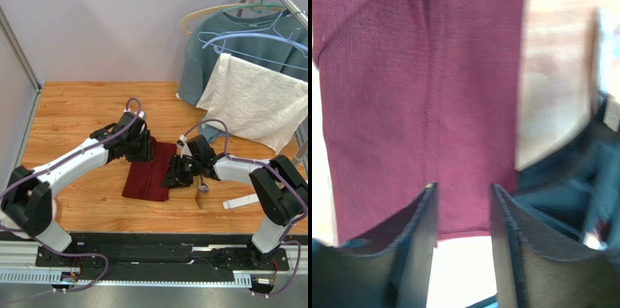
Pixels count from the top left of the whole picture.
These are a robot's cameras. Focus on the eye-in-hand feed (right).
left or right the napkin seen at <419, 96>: Left
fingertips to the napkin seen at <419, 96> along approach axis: 0.110m
